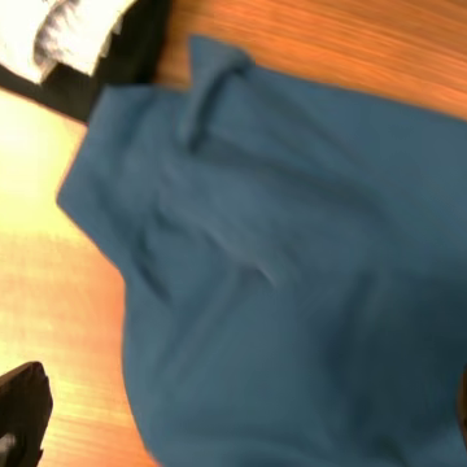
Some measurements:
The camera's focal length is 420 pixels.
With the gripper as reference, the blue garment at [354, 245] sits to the right.
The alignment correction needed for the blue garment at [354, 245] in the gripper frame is 3.5 inches right and 4.1 inches down.
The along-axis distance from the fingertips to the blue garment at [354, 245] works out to 10.5 inches.
